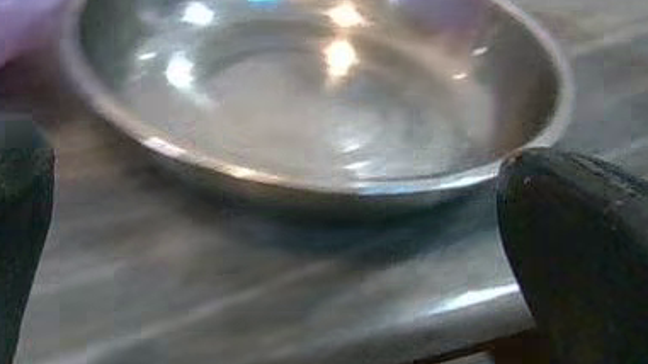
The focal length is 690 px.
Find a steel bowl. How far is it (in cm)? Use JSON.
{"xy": [316, 62], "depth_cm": 24.9}
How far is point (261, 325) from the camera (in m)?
0.16
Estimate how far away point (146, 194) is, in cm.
18.9
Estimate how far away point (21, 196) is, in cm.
8.5
